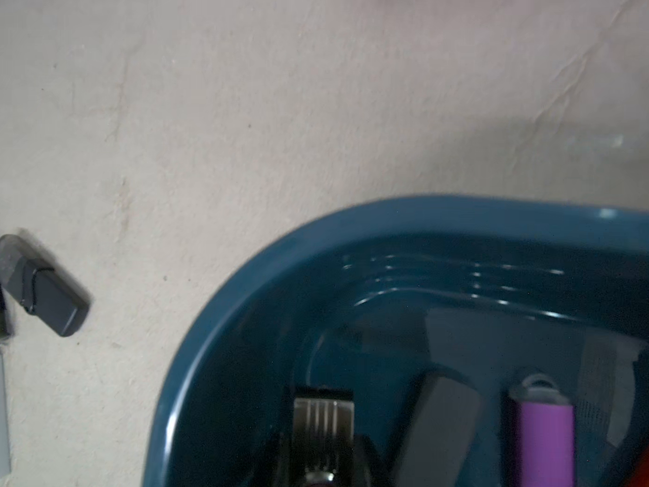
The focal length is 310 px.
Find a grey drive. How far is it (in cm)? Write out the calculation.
Position in the image: (435, 436)
Edges: (400, 445), (461, 468)
Span in the image = √((461 − 400)² + (468 − 445)²) = 65 px
Physical span ≈ 2.1 cm
Distance from the camera = focal length × physical span / span in the image = 310 × 2.1 / 65 = 10.0 cm
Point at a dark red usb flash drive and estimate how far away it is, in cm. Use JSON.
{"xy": [322, 421], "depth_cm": 8.8}
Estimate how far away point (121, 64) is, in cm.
14.3
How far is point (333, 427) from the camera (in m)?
0.088
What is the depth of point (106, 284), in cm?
14.4
